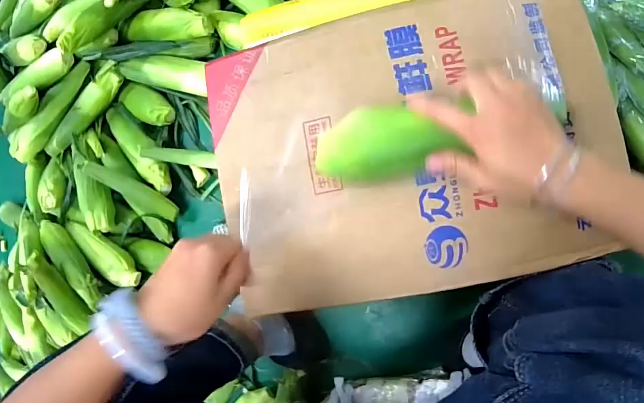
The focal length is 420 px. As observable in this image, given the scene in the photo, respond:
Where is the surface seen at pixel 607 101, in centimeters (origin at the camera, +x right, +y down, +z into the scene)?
(28.2, -10.1, 33.5)

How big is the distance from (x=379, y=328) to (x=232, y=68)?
41.9 cm

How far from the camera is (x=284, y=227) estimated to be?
41.6 centimetres

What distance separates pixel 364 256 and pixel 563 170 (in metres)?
0.205

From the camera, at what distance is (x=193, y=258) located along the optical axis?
0.982 ft

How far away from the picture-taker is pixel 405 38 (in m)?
0.395

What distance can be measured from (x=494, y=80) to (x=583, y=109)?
11.1 cm

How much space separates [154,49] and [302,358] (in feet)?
1.904

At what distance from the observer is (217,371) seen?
0.496 meters

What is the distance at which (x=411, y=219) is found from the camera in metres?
0.393

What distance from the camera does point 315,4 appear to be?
491 mm

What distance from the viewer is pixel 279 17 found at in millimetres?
505

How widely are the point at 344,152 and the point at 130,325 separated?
8.94 inches

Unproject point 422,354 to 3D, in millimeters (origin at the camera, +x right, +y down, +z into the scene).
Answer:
(152, 236, 599)

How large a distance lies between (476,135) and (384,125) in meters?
0.078

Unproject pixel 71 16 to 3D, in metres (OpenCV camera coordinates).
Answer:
(-0.417, -0.303, 0.548)

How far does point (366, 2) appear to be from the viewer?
1.546 ft

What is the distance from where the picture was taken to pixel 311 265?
41.5cm
